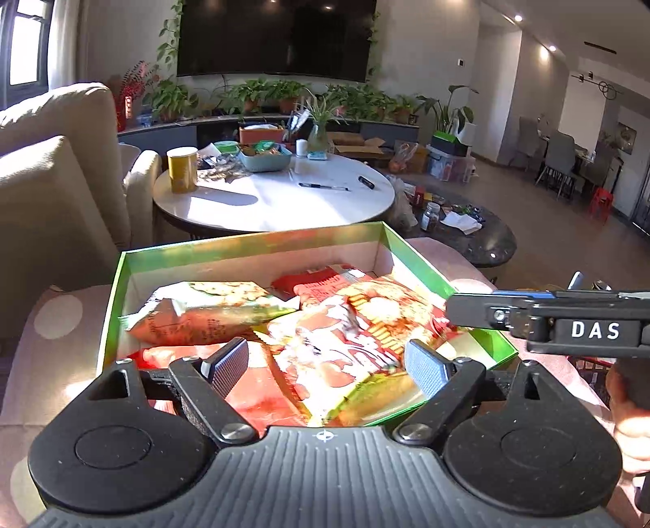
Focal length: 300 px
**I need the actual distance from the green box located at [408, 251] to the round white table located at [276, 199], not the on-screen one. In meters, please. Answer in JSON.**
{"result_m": 0.54}

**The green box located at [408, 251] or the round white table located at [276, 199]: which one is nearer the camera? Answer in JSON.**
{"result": "green box"}

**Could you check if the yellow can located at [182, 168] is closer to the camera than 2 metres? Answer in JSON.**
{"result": true}

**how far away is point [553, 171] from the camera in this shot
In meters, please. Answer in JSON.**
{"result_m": 3.35}

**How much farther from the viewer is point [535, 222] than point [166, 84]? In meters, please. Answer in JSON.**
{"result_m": 0.65}

